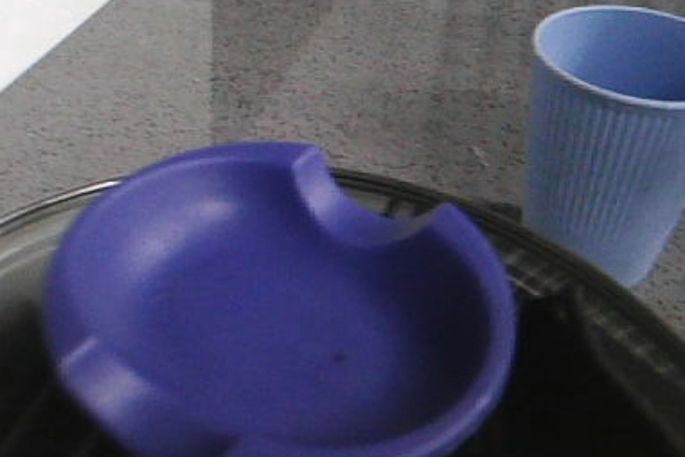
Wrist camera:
end effector lateral offset to the blue cup @ (660,110):
Right 15.4 centimeters
fingertip approach distance the blue cup @ (660,110):
20.2 centimeters
